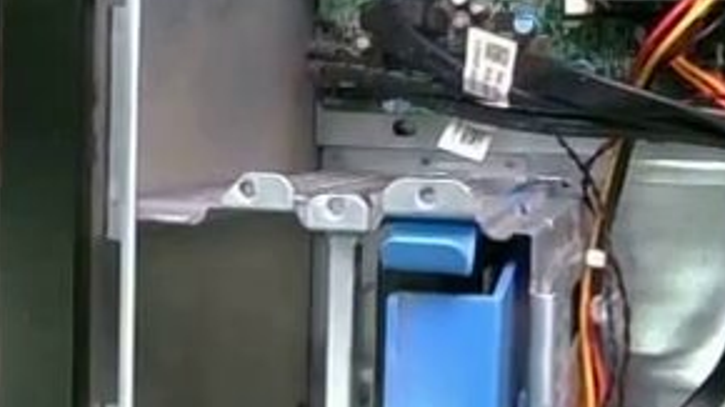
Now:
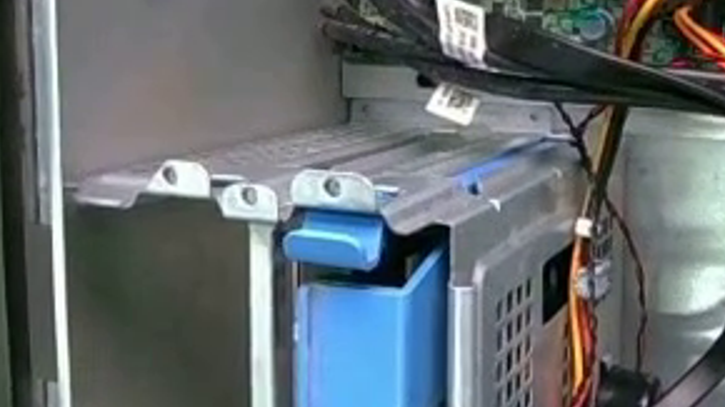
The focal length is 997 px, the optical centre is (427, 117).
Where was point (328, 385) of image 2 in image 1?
[416, 393]
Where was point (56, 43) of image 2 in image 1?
[136, 53]
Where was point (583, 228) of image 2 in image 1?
[595, 259]
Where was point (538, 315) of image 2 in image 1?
[567, 338]
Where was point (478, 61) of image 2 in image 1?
[500, 96]
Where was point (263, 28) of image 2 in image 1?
[260, 69]
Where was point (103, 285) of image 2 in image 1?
hidden
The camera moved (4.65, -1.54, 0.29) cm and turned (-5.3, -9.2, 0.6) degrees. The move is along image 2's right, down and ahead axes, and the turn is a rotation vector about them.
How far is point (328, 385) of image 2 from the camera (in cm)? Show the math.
Same point in image 1: (416, 393)
Lens distortion: small
Corrected for the turn = (416, 393) rotated by (5.3, 9.2, -0.6) degrees = (578, 298)
Parallax in x = 578 - 328 = 250 px
Pixels from centre = 578 - 427 = 151 px
Depth = (focal length * move right - pixels from centre * move ahead) / parallax = (997 * 4.65 - 151 * 0.29) / 250 = (4636.05 - 43.79) / 250 = 4592.26 / 250 = 18.4 cm
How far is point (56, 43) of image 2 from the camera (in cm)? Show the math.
Same point in image 1: (136, 53)
Lens distortion: small
Corrected for the turn = (136, 53) rotated by (5.3, 9.2, -0.6) degrees = (300, -35)
Parallax in x = 300 - 56 = 244 px
Pixels from centre = 300 - 427 = -127 px
Depth = (focal length * move right - pixels from centre * move ahead) / parallax = (997 * 4.65 - (-127) * 0.29) / 244 = (4636.05 - (-36.83)) / 244 = 4672.88 / 244 = 19.2 cm
